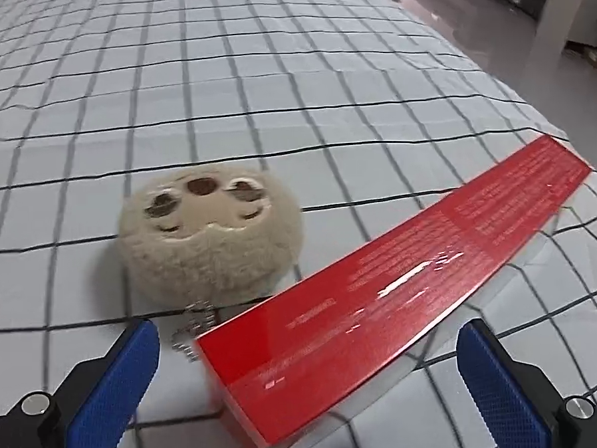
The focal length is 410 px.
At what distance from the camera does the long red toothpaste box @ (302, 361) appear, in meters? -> 0.102
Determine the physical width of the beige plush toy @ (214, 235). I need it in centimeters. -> 7.2
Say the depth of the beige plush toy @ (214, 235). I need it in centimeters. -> 14.4
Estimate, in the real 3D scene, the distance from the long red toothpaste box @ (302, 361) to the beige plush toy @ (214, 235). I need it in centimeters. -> 6.1
